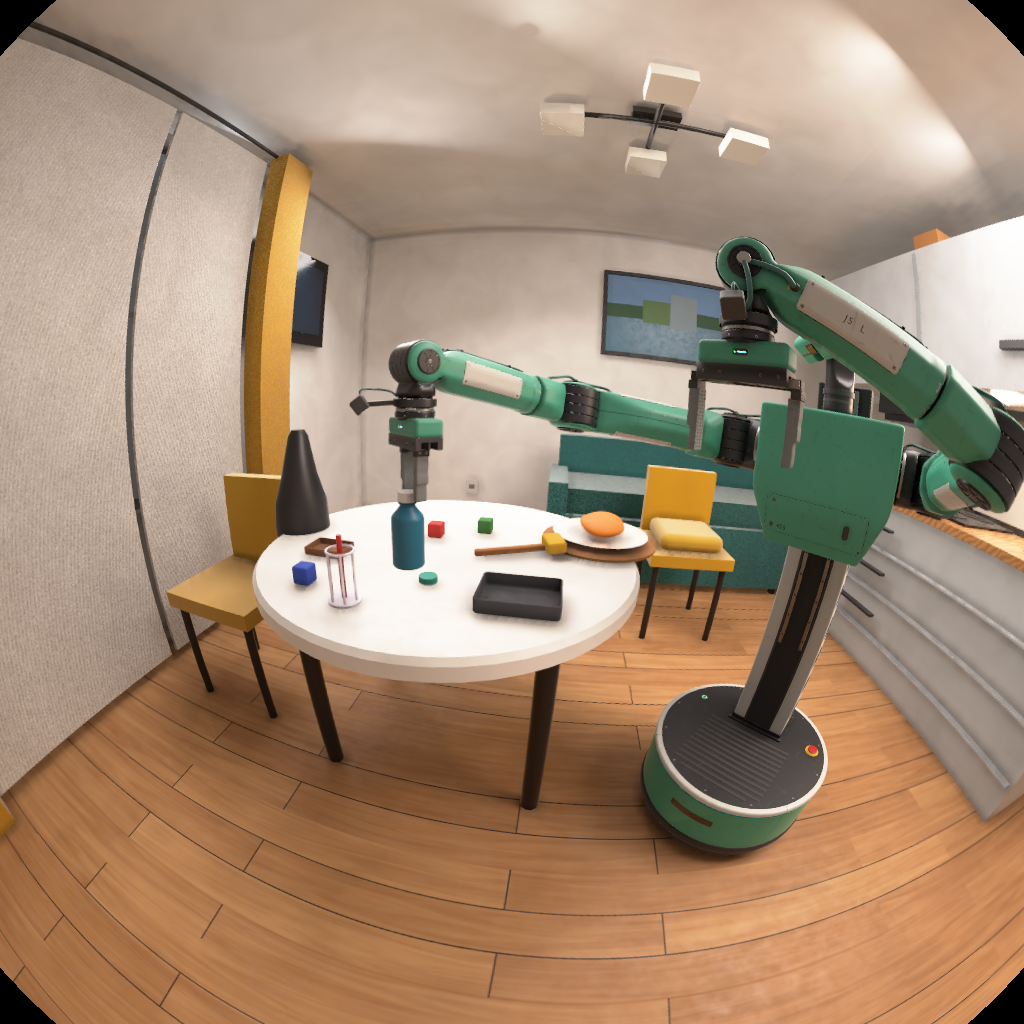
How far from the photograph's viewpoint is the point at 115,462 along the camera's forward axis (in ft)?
3.512

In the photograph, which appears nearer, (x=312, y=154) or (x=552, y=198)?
(x=312, y=154)

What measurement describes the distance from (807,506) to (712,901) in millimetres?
1047

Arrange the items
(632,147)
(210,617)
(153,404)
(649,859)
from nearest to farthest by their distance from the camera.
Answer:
(649,859)
(210,617)
(153,404)
(632,147)

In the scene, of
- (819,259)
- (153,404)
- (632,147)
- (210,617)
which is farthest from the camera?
(819,259)

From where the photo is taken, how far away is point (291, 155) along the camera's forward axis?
4.829 feet

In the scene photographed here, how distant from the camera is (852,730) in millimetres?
1169

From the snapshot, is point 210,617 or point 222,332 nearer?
point 210,617

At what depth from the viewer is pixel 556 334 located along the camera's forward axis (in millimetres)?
3232

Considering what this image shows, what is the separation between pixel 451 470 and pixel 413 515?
3050 mm

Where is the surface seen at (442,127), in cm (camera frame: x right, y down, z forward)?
(-37.3, -206.6, 151.7)

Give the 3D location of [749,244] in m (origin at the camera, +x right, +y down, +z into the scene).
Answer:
(0.254, -0.286, 0.326)

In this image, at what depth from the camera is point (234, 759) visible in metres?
1.015

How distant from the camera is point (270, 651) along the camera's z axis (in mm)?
1653

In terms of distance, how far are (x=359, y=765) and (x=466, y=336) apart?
321.7 cm

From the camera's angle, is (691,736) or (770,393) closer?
(691,736)

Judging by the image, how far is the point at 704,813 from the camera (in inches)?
30.63

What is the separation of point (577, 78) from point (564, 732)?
2738 millimetres

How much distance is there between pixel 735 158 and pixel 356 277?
306.8 centimetres

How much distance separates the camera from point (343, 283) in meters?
2.891

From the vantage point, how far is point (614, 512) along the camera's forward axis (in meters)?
2.529

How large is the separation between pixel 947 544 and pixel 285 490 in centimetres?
263.1

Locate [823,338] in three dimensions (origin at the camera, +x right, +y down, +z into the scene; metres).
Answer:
(0.325, -0.181, 0.318)
